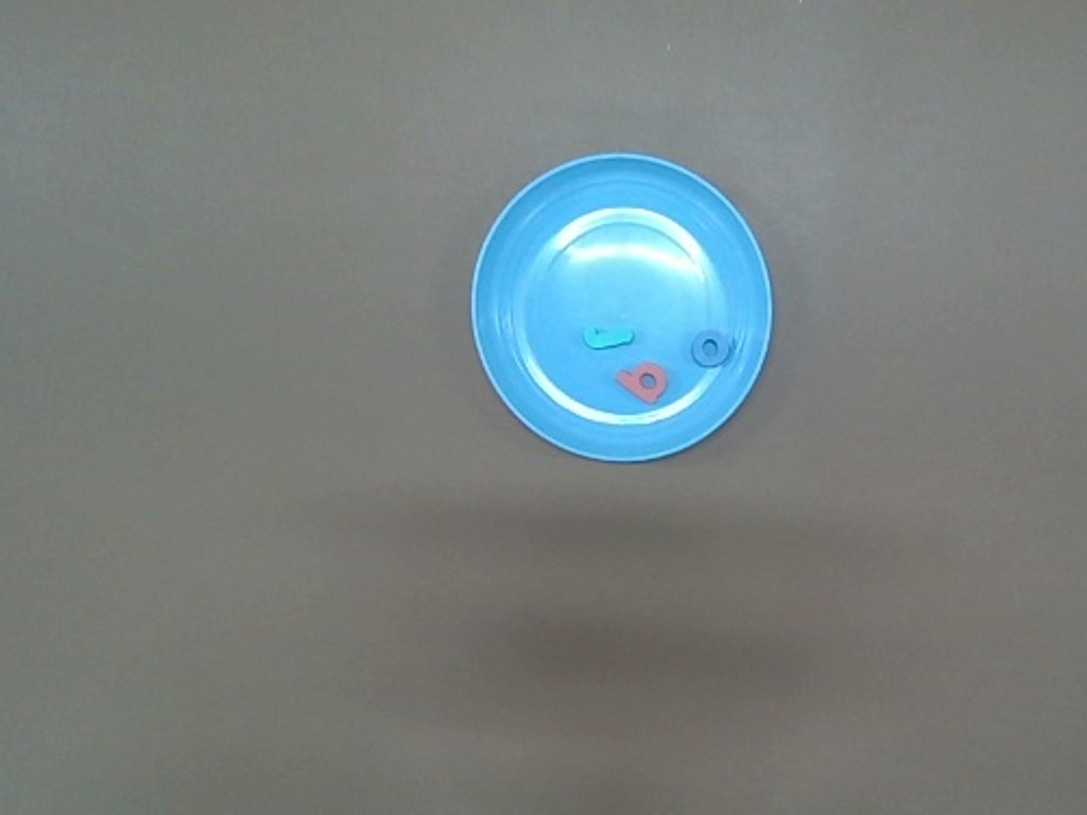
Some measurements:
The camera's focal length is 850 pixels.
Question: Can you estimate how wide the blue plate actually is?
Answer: 0.196 m

